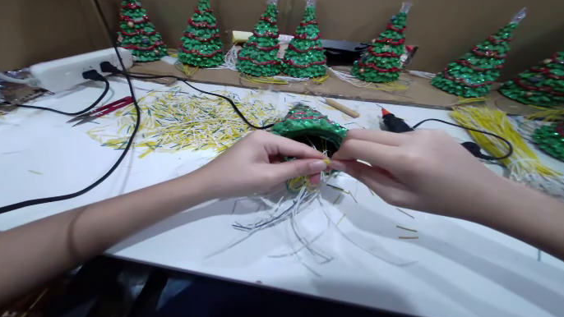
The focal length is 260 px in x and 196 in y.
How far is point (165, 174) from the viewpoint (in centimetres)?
30.6

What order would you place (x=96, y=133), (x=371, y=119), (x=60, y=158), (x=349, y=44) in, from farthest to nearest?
1. (x=349, y=44)
2. (x=371, y=119)
3. (x=96, y=133)
4. (x=60, y=158)

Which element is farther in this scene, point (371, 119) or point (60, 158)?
point (371, 119)

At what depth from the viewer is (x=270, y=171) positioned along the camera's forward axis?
0.714 feet

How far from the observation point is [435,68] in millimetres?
584

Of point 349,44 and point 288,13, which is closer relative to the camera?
point 288,13

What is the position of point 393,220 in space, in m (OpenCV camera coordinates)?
(0.114, 0.082, 0.304)

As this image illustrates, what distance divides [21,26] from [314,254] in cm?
54.8

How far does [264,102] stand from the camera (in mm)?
444

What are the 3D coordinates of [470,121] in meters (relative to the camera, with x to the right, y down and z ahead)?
(0.306, -0.084, 0.445)

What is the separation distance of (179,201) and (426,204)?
17.7cm

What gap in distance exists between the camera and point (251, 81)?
483 mm

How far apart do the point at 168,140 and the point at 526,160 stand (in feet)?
1.529

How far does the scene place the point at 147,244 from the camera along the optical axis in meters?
0.247

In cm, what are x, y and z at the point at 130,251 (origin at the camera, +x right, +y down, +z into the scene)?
(-13.4, 10.7, 24.1)

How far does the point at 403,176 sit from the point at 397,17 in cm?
45.9

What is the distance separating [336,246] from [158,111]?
33.8 cm

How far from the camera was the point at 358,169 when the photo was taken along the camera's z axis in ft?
0.716

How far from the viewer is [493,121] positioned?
43.8 centimetres

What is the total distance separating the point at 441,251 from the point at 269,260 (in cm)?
16.4

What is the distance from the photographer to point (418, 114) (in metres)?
0.476

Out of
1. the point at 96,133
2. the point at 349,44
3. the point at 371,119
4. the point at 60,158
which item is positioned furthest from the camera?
the point at 349,44
